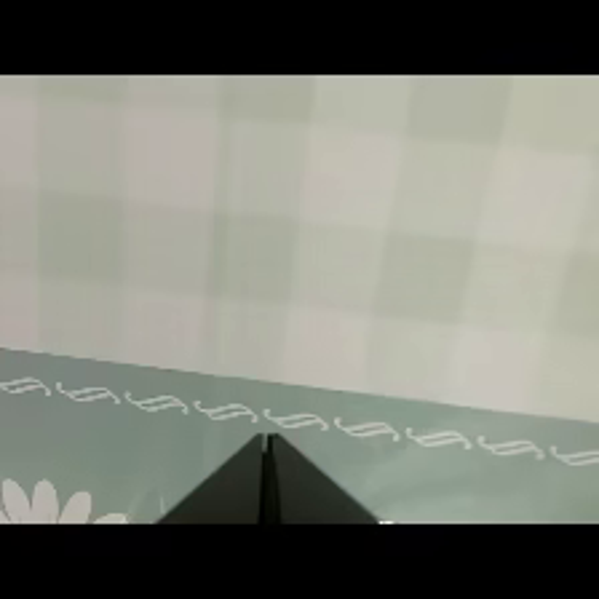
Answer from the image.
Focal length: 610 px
From the viewpoint of this photo, the spot at pixel column 474, row 239 is 27.9 centimeters away.
From the viewpoint of this photo, the spot at pixel column 391, row 100 is 26.1 centimeters away.
From the viewpoint of this photo, the spot at pixel column 239, row 110 is 26.7 centimeters away.
From the viewpoint of this photo, the spot at pixel column 86, row 110 is 27.2 centimeters away.
